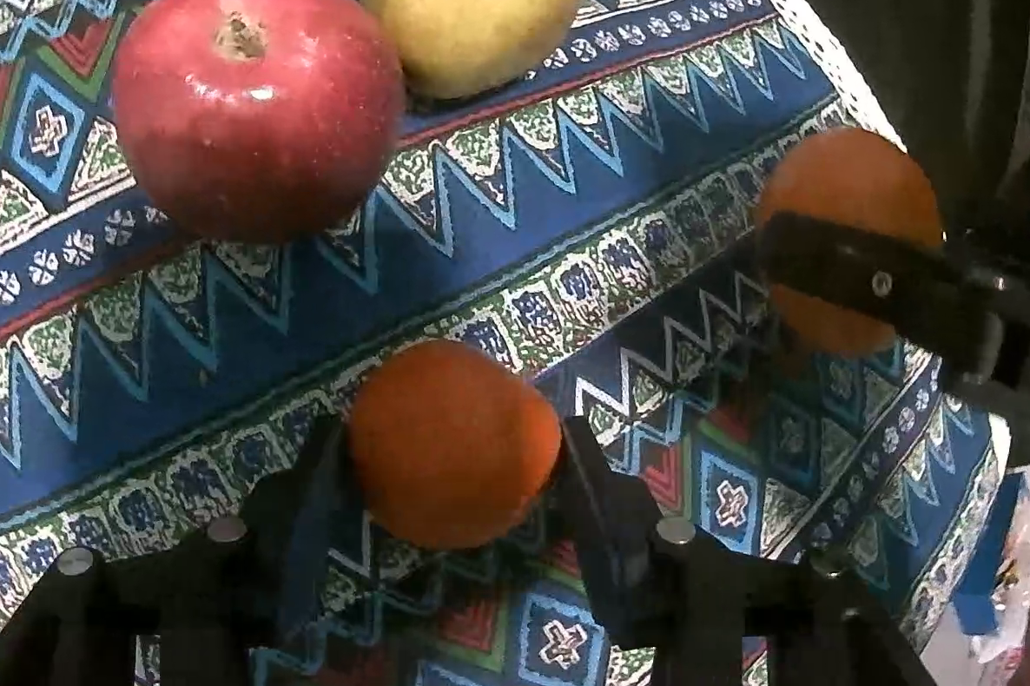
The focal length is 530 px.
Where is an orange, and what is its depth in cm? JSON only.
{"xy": [453, 442], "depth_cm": 9.8}
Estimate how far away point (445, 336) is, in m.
0.148
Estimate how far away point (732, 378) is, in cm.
16.0
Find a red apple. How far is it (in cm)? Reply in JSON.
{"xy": [256, 86], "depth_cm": 9.6}
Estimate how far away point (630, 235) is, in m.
0.169
